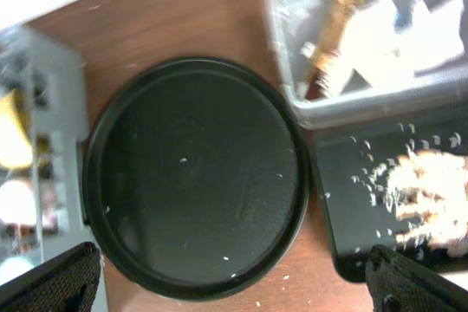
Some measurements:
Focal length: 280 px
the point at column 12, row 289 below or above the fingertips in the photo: below
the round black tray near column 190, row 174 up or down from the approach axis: down
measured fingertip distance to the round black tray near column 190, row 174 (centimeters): 34.4
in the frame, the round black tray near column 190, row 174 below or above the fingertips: above
